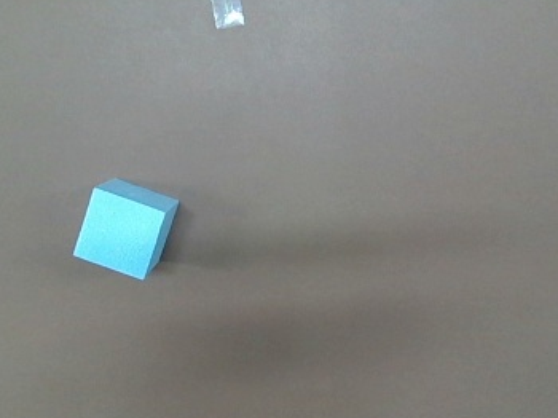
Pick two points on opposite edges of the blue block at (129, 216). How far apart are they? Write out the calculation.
Actual size ≈ 7.6 cm
Opposite edges: (111, 270), (140, 186)
Size in the image = √((140 - 111)² + (270 - 186)²) = 89 px
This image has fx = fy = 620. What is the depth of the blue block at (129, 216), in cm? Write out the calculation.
Distance from the camera = focal length · actual size / size in the image = 620 · 7.6 / 89 = 52.9 cm
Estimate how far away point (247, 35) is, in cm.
52.4
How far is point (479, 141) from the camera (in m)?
0.541
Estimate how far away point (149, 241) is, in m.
0.503
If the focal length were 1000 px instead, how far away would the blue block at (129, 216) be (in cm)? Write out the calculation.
Distance from the camera = focal length · actual size / size in the image = 1000 · 7.6 / 89 = 85.4 cm
